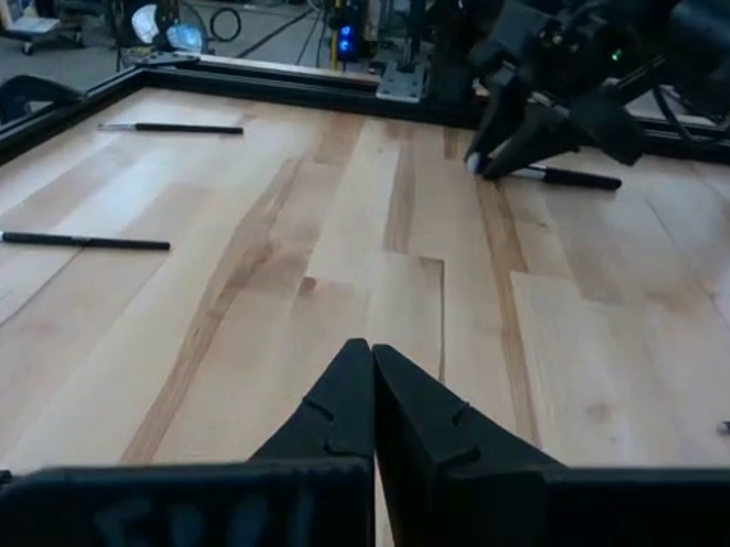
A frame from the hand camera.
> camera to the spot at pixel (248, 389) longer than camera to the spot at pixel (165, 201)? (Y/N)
N
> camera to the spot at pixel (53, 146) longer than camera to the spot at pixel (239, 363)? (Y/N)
Y
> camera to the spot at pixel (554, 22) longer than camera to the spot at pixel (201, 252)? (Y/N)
Y
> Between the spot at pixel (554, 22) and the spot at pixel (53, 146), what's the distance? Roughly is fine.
17 inches
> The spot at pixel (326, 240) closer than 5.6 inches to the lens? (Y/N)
N
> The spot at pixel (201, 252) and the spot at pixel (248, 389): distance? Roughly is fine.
5 inches
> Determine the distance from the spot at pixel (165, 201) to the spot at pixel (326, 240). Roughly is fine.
5 inches
